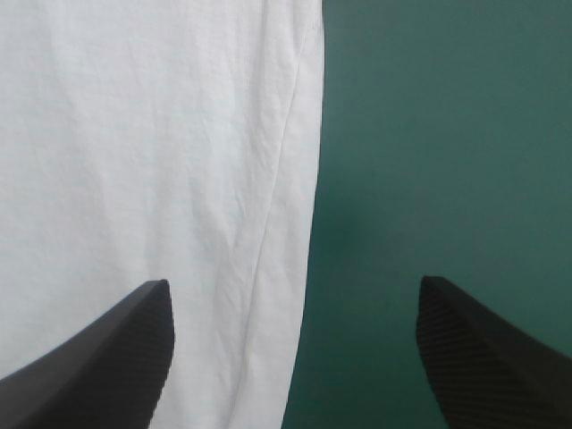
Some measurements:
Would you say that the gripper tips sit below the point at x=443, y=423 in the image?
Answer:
No.
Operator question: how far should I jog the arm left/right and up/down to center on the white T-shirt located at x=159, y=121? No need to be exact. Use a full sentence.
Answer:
Relative to where the gripper currently aims, the white T-shirt located at x=159, y=121 lies 69 mm to the left and 26 mm up.
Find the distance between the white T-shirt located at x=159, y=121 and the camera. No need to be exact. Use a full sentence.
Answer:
The white T-shirt located at x=159, y=121 lies at roughly 238 mm from the camera.
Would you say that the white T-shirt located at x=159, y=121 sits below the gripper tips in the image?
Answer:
No.
